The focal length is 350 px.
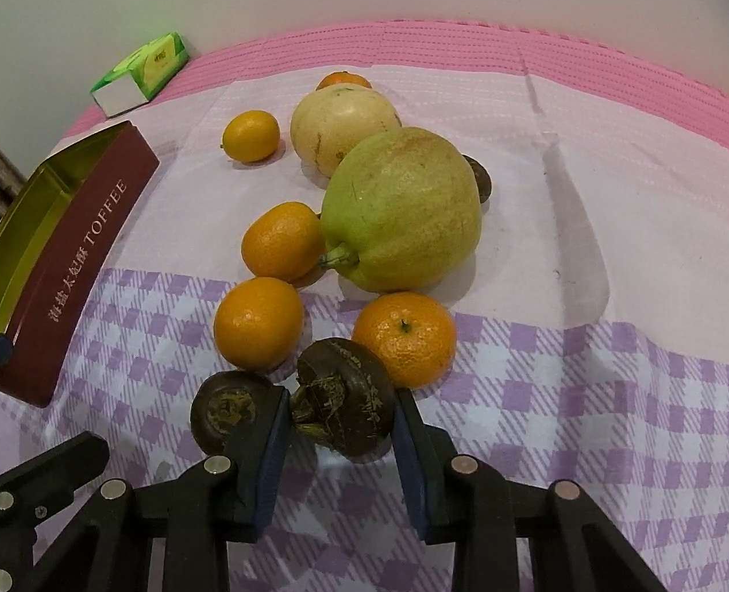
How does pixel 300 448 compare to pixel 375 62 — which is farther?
pixel 375 62

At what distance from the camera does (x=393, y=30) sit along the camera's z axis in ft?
1.039

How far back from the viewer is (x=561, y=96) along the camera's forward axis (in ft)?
0.728

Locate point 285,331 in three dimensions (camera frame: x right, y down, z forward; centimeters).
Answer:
(-2.9, 1.3, 12.9)

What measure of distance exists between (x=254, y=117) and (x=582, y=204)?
0.200 meters

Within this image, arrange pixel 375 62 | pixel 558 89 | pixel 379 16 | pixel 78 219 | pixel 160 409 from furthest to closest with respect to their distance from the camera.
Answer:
pixel 379 16 > pixel 375 62 > pixel 558 89 > pixel 78 219 > pixel 160 409

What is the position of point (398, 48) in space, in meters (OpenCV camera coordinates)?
(0.039, -0.249, 0.292)

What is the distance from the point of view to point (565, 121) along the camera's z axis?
20.2 centimetres

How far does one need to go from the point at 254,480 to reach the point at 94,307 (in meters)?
0.194

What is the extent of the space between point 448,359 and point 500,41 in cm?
35.7

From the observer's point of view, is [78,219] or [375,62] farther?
[375,62]

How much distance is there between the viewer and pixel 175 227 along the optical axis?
20.4 centimetres

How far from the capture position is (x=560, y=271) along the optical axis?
15.0 centimetres

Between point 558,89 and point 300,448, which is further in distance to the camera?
point 558,89

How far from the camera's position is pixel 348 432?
0.319 ft

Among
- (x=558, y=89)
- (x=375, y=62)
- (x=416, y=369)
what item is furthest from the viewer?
(x=375, y=62)

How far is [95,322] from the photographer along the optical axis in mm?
177

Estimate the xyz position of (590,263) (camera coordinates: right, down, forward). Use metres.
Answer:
(0.102, -0.015, 0.136)

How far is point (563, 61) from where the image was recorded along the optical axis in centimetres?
25.7

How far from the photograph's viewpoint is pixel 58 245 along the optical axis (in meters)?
0.162

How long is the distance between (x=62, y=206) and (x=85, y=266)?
173 millimetres

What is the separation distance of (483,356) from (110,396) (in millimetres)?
188
